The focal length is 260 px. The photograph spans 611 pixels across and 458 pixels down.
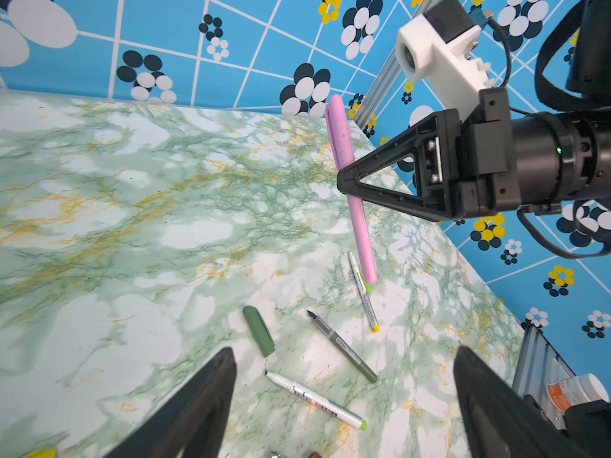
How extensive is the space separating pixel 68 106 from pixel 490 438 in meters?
0.526

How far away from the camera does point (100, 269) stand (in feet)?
0.974

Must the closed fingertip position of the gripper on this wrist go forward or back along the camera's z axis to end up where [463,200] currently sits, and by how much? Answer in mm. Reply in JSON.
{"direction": "forward", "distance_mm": 36}

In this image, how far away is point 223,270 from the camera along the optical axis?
34.5 cm

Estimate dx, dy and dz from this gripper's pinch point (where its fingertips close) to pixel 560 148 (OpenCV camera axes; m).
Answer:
(0.137, -0.089, 0.033)

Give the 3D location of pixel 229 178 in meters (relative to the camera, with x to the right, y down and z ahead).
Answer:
(-0.118, -0.079, 0.433)

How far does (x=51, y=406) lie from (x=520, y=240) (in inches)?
30.89

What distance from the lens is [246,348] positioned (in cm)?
30.7

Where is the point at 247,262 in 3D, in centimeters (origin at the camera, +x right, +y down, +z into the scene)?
(-7.4, 4.1, 36.3)

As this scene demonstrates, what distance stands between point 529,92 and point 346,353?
2.107 ft

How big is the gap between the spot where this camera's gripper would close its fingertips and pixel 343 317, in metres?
0.292

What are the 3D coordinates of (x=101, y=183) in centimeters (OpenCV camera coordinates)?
(-24.1, -5.2, 34.6)

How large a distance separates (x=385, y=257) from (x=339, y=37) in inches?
18.86

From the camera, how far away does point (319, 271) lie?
1.321ft

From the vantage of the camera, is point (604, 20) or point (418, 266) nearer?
point (604, 20)

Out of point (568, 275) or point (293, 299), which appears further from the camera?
point (568, 275)

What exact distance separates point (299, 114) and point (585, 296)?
2.576 ft

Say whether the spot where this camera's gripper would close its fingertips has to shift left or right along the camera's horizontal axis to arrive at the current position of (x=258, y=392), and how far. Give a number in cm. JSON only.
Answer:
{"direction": "left", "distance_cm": 6.0}

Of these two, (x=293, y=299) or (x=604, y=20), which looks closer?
(x=604, y=20)

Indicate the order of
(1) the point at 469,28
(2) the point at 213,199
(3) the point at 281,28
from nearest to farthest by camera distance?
(1) the point at 469,28 → (2) the point at 213,199 → (3) the point at 281,28

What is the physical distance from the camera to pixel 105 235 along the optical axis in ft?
1.038

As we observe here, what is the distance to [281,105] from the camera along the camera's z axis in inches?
24.81

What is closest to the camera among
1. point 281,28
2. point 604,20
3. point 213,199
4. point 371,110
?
point 604,20

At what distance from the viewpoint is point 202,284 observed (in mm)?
325

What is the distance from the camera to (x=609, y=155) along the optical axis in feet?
0.401

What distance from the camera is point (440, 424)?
34.2cm

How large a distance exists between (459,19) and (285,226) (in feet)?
1.075
